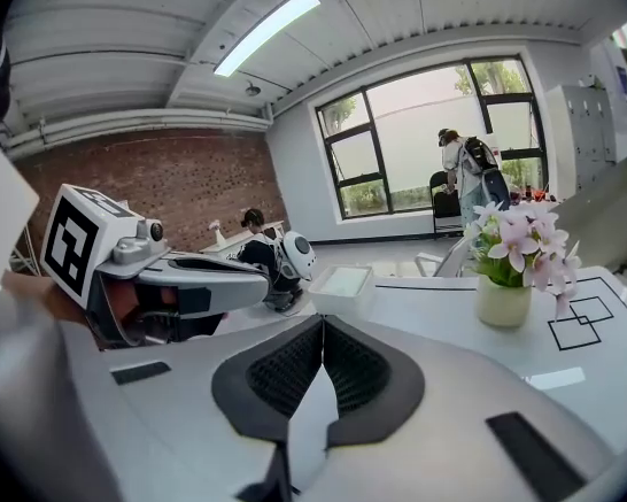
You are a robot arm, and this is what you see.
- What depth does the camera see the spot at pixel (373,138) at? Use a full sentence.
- The spot at pixel (373,138) is at a depth of 2.32 meters.
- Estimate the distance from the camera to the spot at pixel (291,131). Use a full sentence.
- The image puts the spot at pixel (291,131) at a depth of 2.79 meters.
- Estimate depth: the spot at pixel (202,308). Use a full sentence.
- The distance from the camera to the spot at pixel (202,308) is 0.13 meters.
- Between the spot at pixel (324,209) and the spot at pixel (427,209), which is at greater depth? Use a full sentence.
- Between the spot at pixel (427,209) and the spot at pixel (324,209), the one that lies farther from the camera is the spot at pixel (324,209).
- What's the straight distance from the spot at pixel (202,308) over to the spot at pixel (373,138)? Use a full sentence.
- distance from the spot at pixel (202,308) to the spot at pixel (373,138) is roughly 3.04 meters
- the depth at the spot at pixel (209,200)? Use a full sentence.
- The image puts the spot at pixel (209,200) at a depth of 2.33 meters.
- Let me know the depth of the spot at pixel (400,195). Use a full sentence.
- The scene depth at the spot at pixel (400,195) is 2.53 meters.
